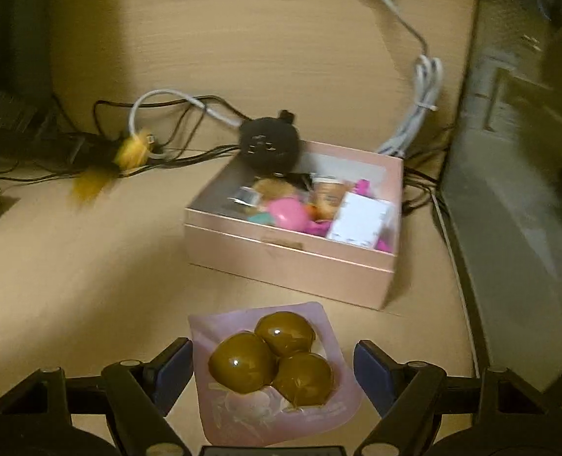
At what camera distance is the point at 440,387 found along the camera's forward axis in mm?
71

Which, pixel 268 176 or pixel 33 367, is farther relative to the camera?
pixel 268 176

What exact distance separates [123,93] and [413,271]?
1.688 feet

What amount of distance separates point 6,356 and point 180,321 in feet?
0.607

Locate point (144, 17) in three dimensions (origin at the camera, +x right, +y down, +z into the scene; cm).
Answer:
(-20.2, -32.6, 44.3)

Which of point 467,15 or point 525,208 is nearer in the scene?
point 525,208

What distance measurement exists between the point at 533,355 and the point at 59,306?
1.363 feet

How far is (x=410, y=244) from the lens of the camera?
0.409 meters

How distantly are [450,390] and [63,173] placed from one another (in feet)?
2.009

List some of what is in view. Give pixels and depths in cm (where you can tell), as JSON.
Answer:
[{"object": "packet", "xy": [273, 369]}, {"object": "round plush toy", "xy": [269, 143], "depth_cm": 39.0}, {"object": "desk", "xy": [38, 282], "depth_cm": 32.8}, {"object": "bundled cord", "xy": [420, 105]}, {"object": "box", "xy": [293, 254], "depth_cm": 31.4}]

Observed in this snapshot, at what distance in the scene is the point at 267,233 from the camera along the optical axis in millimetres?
312

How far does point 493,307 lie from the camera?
9.90 inches

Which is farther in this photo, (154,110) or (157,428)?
(154,110)

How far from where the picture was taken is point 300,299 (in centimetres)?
33.4

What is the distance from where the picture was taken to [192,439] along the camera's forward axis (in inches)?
8.65

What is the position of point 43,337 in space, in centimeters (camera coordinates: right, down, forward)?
(-22.8, 10.4, 27.4)

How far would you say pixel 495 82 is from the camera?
12.98 inches

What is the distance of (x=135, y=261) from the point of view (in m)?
0.364
